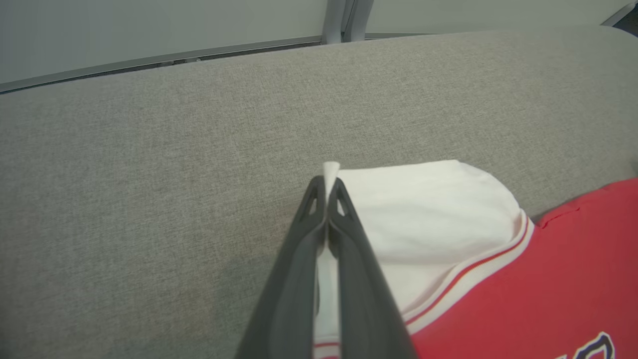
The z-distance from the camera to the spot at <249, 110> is 19 centimeters.
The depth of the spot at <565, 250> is 18 centimeters.
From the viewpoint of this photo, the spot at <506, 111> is 23 centimeters away.
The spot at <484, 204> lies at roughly 17 centimeters from the camera.
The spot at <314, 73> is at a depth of 22 centimeters.
